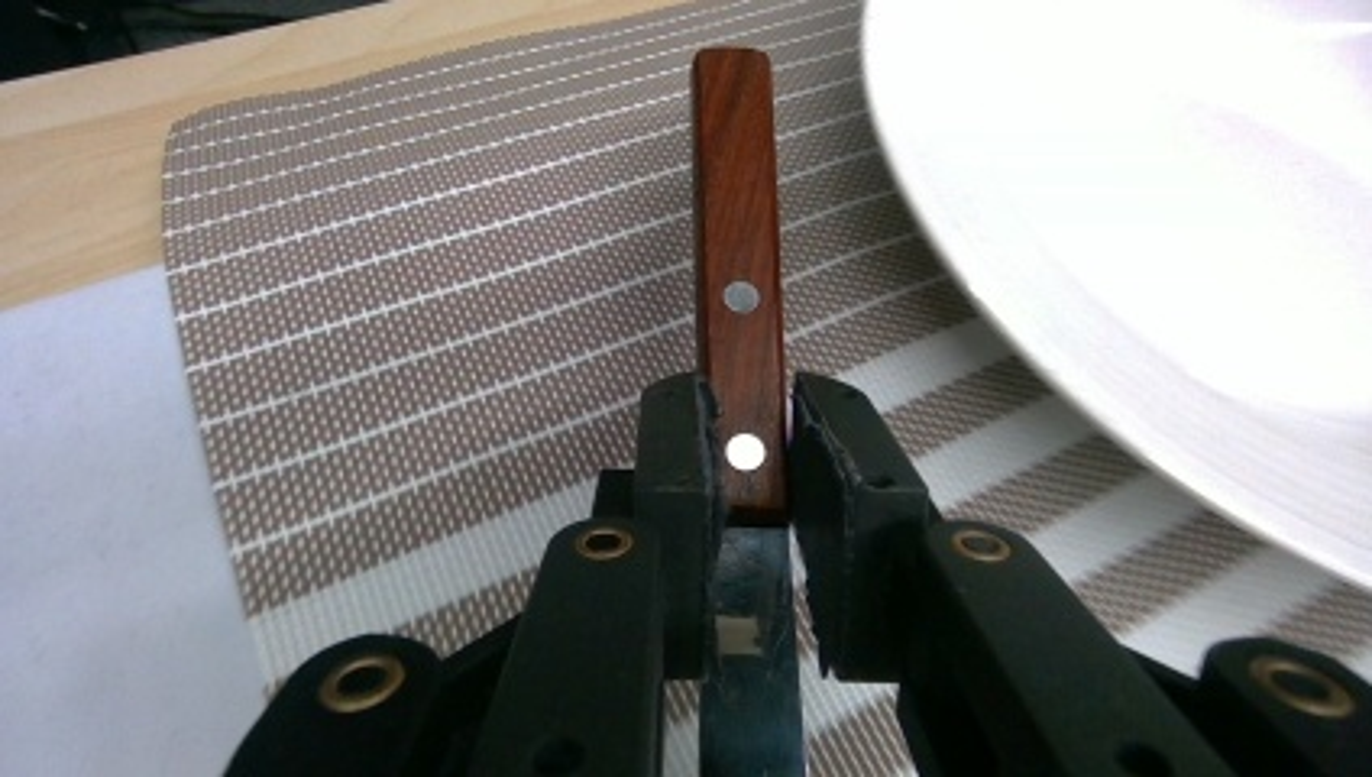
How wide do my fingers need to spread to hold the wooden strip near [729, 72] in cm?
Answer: 1.2 cm.
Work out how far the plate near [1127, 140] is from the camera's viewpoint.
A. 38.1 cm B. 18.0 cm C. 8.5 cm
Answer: B
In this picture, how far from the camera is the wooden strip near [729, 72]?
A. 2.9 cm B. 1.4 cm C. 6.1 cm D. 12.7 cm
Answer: D
